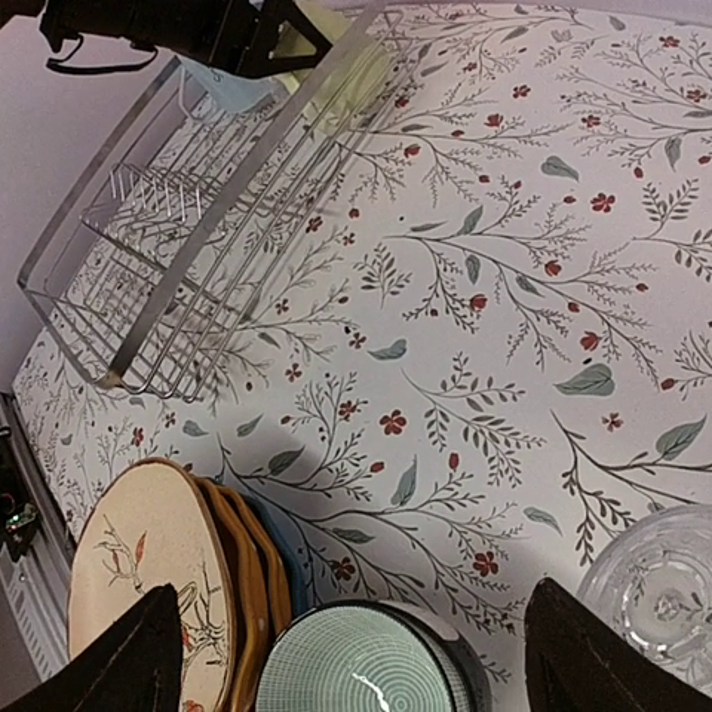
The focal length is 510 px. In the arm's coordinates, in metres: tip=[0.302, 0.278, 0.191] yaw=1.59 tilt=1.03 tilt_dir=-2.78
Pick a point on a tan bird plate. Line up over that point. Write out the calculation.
Tan bird plate: pixel (150, 534)
Spot straight below the gripper: (521, 595)
Offset right in the picture ≈ -0.223 m
Offset up in the picture ≈ 0.044 m
Picture right, in the arm's axes = (cos(yaw), sin(yaw)) = (cos(1.59), sin(1.59)) = (-0.019, 1.000)
Picture up, in the arm's axes = (-sin(yaw), cos(yaw)) = (-1.000, -0.019)
Move = offset right × picture right + offset up × picture up = -0.223 × (-0.019, 1.000) + 0.044 × (-1.000, -0.019) = (-0.040, -0.224) m
New position = tip + move = (0.302, 0.278) + (-0.040, -0.224) = (0.262, 0.054) m
Distance to move = √((-0.040)² + (-0.224)²) = 0.228 m
Lined up before the move (within 0.02 m)? 0.228 ≥ 0.02, so no
